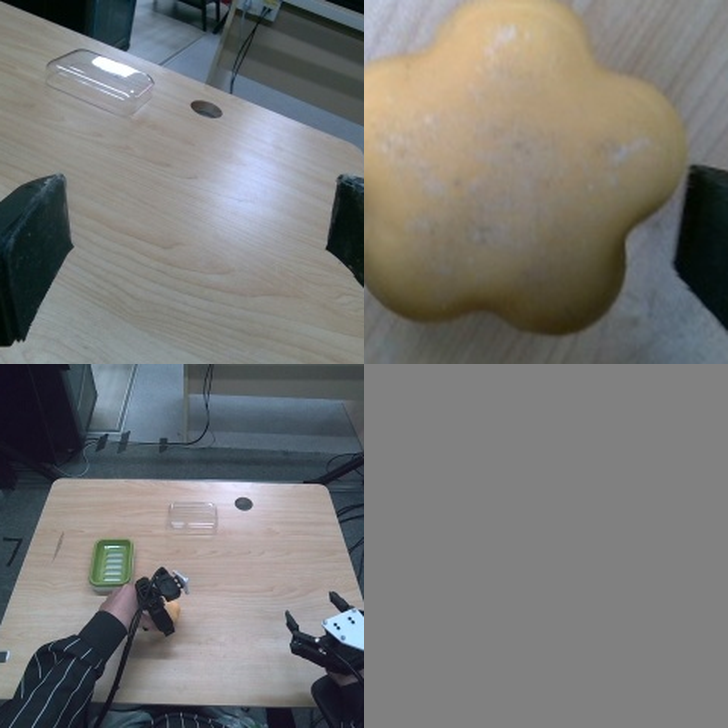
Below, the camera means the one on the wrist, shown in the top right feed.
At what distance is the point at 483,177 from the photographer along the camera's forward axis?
0.077 meters

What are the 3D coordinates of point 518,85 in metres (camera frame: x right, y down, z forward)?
(-0.004, -0.015, 0.076)

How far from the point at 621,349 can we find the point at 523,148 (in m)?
0.069

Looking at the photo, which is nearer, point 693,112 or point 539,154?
point 539,154

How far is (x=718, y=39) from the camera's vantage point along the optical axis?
4.43 inches

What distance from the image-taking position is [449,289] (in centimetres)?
8.1

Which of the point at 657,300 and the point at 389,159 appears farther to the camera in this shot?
the point at 657,300

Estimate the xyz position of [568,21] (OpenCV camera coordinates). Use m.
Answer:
(0.003, -0.024, 0.074)

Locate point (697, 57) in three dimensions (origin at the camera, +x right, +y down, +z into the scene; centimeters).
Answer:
(3.2, -2.7, 11.3)

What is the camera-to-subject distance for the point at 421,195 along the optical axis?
0.251ft

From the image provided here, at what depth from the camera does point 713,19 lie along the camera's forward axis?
112 mm

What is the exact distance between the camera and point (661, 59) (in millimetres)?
112

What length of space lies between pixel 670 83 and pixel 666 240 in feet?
0.117

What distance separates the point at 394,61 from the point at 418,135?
13 millimetres

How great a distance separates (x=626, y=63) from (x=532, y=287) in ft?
0.182

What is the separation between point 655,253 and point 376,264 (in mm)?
67

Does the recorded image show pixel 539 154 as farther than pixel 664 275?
No

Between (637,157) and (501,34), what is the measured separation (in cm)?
2.8

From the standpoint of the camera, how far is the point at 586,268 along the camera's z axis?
84mm

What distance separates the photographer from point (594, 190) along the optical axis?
8.1 cm

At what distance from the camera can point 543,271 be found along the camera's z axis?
0.270 ft
